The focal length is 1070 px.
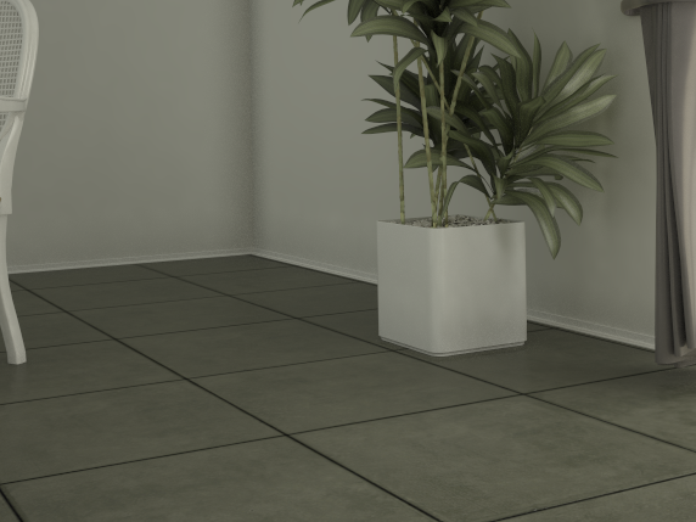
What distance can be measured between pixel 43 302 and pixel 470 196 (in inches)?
64.4

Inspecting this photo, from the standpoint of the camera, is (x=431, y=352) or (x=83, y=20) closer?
(x=431, y=352)

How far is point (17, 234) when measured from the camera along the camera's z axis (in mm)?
4876

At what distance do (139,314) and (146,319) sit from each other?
4.1 inches

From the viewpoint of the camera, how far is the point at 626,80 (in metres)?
3.05

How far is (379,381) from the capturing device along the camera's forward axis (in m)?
2.72

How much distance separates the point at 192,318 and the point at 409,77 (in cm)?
109

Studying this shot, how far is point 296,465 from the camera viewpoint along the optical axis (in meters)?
2.08

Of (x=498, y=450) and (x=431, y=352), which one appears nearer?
(x=498, y=450)

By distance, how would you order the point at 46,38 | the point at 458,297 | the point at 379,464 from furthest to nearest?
the point at 46,38
the point at 458,297
the point at 379,464

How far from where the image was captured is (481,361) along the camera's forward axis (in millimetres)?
2917

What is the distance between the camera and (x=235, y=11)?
17.3 feet

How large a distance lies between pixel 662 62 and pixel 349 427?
1101 mm

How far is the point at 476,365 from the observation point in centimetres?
288

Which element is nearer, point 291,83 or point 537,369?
point 537,369

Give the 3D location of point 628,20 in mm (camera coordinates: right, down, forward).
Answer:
(802, -686, 3020)

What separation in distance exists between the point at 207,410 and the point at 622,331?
132 centimetres

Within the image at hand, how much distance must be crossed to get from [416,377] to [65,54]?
288 centimetres

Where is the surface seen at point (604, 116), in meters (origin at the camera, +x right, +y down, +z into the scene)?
(0.76, -0.43, 3.15)

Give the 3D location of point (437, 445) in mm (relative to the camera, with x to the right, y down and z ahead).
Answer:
(177, 364, 2184)

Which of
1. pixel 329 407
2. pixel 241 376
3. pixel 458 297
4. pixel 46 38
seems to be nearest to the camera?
pixel 329 407

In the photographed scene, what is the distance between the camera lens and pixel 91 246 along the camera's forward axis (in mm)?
5047

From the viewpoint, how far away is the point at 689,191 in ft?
8.12
